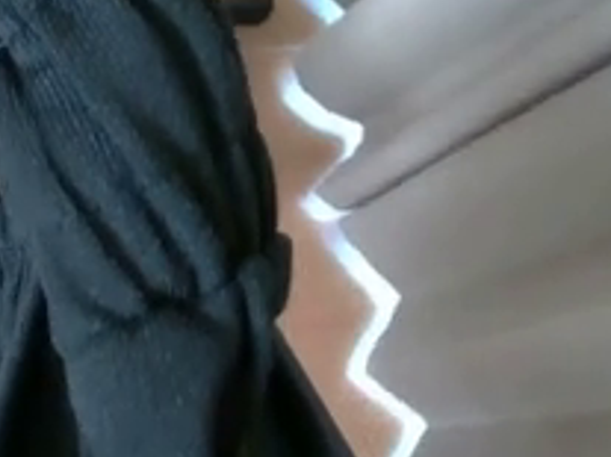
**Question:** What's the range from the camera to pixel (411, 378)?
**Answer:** About 134.8 centimeters.

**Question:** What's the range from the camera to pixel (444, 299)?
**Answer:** About 132.3 centimeters.

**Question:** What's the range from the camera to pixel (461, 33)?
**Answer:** About 122.2 centimeters.

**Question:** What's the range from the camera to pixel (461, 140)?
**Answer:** About 113.9 centimeters.

